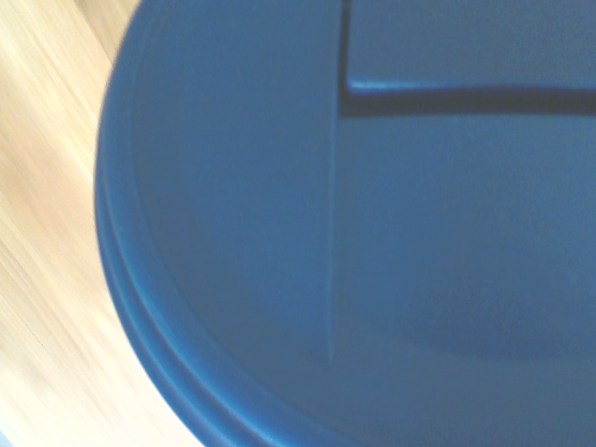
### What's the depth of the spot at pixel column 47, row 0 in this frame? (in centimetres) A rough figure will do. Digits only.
37

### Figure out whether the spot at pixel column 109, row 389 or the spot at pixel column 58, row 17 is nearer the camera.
spot at pixel column 58, row 17

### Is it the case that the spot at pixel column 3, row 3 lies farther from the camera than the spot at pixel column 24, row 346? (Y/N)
N

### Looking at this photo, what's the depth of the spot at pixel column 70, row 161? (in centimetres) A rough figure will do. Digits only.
41

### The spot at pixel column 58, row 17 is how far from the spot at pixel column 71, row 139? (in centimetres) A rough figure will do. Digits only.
7

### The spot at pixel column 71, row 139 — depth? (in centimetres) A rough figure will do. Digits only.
40

